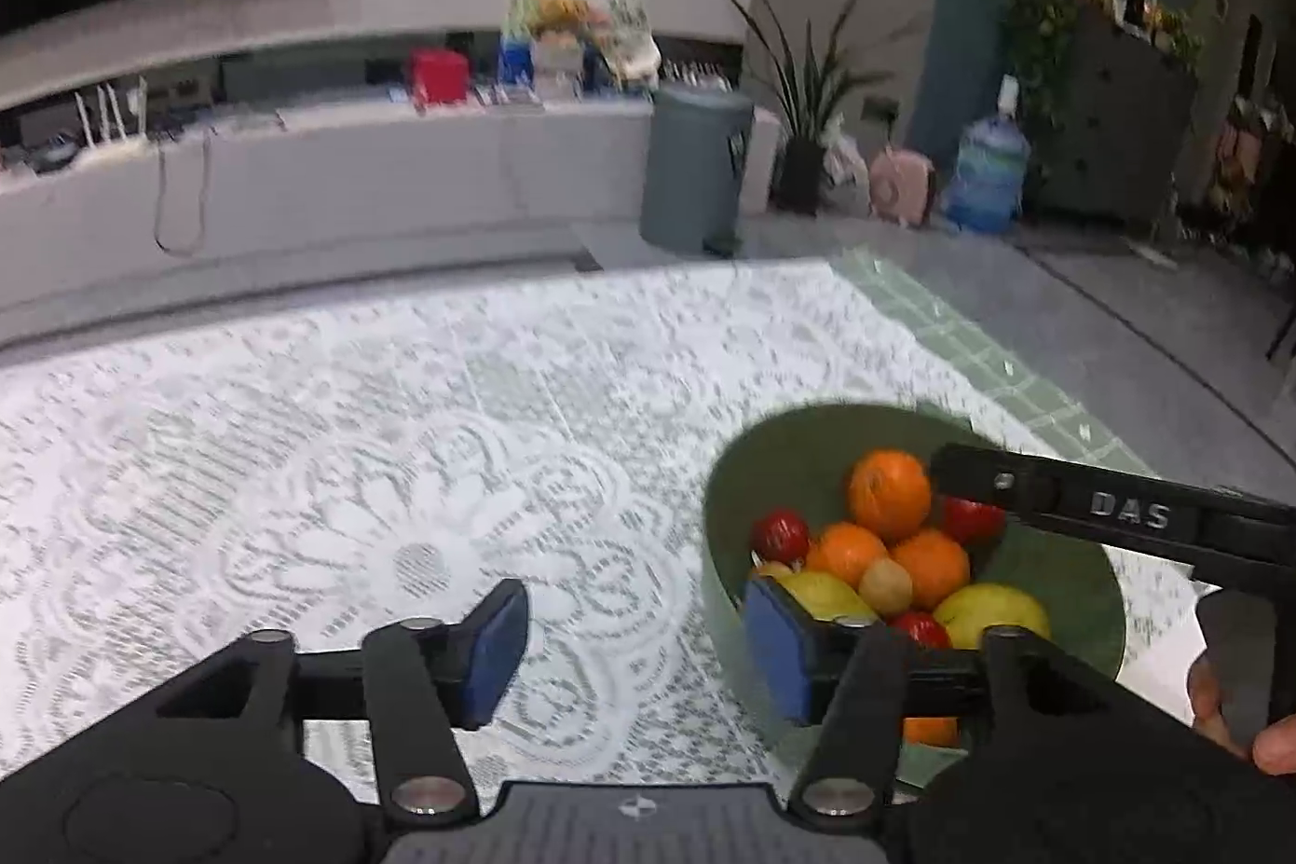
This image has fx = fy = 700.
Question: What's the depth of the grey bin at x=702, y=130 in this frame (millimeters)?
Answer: around 1522 mm

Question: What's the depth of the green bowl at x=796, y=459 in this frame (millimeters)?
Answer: around 335 mm

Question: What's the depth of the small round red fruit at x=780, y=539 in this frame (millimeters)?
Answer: around 323 mm

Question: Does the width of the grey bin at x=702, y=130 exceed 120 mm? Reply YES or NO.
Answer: YES

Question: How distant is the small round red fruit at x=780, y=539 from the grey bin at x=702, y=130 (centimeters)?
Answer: around 141.6 cm

